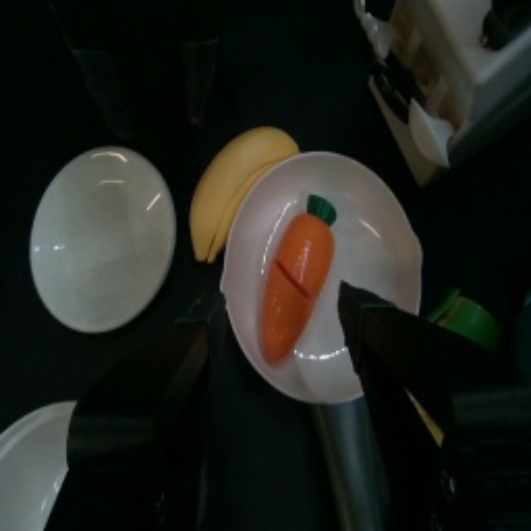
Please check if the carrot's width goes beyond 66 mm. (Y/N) N
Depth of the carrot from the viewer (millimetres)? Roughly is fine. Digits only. 195
